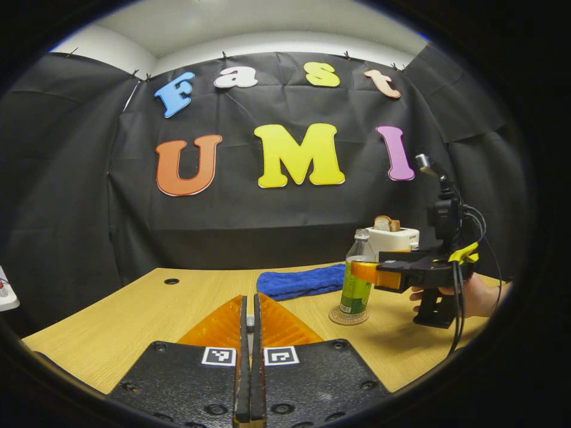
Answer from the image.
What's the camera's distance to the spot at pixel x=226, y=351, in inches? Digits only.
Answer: 2.4
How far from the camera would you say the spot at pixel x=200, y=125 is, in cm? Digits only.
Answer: 67.3
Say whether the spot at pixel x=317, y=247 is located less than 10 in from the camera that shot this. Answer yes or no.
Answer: No.
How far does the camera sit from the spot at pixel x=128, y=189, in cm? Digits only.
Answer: 58.2
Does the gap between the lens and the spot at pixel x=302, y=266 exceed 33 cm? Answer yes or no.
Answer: Yes.
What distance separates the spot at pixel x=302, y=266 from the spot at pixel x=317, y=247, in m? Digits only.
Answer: 0.096
